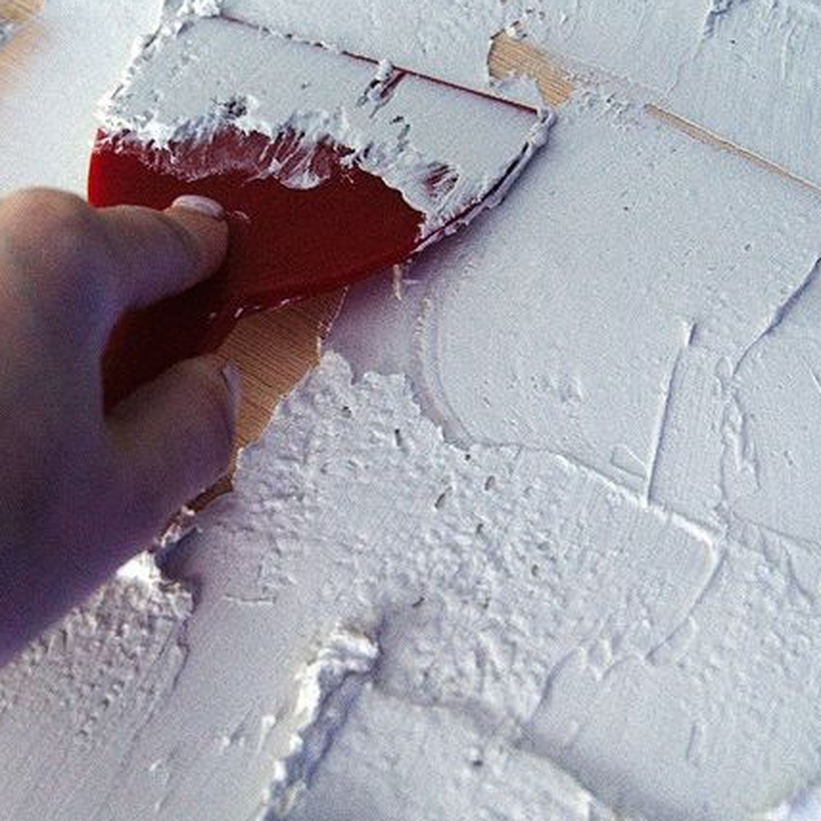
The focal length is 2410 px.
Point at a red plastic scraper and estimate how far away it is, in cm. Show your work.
Pixel: (292, 169)
Edge pixels: (89, 198), (547, 114)
Size in pixels = √((547 - 89)² + (198 - 114)²) = 466 px
Real size ≈ 9.5 cm
Distance from the camera = focal length · real size / size in pixels = 2410 · 9.5 / 466 = 49.1 cm
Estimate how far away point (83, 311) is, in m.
0.44
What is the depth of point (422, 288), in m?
0.48
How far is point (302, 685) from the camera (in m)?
0.43
